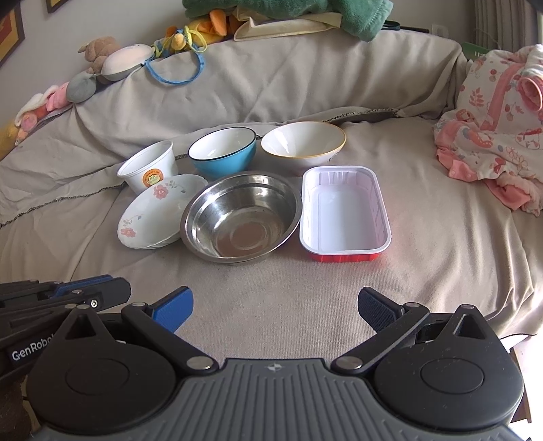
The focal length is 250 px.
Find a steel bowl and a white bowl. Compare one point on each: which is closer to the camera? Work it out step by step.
Steel bowl: at (244, 215), depth ≈ 41.1 cm
White bowl: at (302, 146), depth ≈ 49.7 cm
Compare the depths: 41.1 < 49.7
Closer: steel bowl
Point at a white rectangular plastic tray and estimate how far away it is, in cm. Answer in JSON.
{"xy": [343, 225], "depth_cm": 37.0}
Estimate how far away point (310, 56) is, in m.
0.57
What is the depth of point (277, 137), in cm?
48.7
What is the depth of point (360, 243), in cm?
34.3
